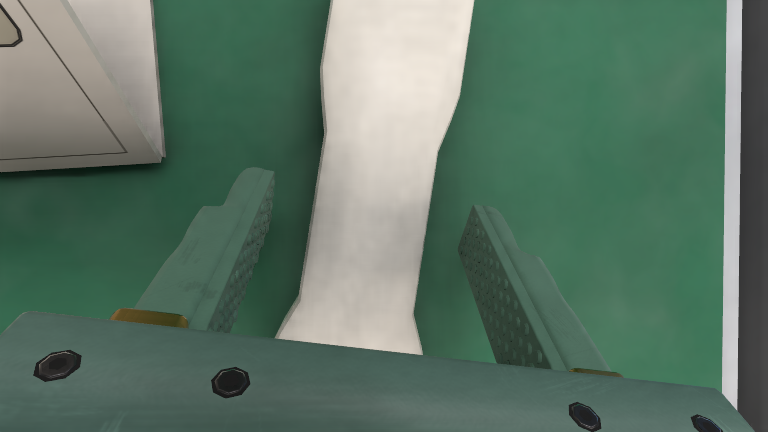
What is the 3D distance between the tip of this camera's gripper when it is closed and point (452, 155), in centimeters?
4.8

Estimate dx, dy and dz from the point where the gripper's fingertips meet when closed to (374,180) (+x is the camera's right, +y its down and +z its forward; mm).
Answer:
(1, -11, -1)

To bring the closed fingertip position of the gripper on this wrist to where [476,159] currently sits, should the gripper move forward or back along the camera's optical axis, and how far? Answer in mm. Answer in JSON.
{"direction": "forward", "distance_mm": 27}

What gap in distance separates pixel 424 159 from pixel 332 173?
0.033 meters

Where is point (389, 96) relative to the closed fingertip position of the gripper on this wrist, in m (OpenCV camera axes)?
(0.006, -0.041, 0.000)

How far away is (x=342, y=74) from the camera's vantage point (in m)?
0.150

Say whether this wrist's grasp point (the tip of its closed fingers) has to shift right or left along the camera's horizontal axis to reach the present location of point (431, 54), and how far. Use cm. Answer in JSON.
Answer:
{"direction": "right", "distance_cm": 2.1}

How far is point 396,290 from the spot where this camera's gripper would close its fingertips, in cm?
2.9

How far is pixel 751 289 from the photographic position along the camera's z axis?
214 mm

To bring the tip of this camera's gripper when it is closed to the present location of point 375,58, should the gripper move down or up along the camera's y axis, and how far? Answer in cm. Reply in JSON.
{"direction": "up", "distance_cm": 5.4}

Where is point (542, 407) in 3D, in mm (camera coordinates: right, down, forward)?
(23, 28, 63)

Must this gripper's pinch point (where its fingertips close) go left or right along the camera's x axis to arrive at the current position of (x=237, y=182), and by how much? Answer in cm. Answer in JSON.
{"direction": "left", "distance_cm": 4.0}

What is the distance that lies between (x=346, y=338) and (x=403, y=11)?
117 mm

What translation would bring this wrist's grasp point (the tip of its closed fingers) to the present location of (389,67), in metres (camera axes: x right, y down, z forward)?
(0.006, -0.051, 0.000)

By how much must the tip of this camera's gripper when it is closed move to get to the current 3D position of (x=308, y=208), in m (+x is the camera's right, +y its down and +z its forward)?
(-0.026, -0.002, 0.019)

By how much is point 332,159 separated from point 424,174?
3.3 cm

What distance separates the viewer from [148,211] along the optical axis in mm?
164

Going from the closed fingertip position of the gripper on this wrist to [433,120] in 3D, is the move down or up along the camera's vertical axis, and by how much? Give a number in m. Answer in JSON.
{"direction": "up", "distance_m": 0.033}

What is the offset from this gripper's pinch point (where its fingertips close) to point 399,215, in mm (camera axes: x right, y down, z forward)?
(10, 1, 0)

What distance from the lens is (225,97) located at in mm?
167
